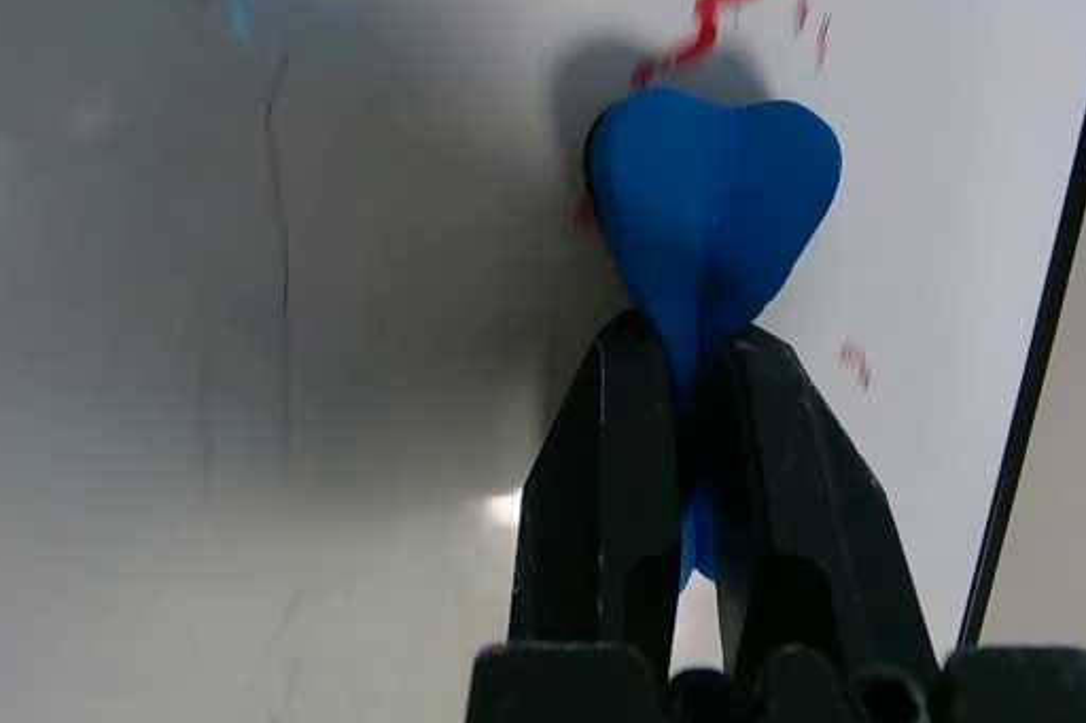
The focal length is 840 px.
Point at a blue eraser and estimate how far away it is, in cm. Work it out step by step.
Position in the image: (713, 189)
Edges: (586, 161), (781, 281)
Size in pixels = sqrt((781 - 586)^2 + (281 - 161)^2) = 229 px
Real size ≈ 3.3 cm
Depth = focal length * real size / size in pixels = 840 * 3.3 / 229 = 12.1 cm
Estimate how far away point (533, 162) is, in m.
0.12
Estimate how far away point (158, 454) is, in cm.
10.4
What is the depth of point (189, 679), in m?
0.11
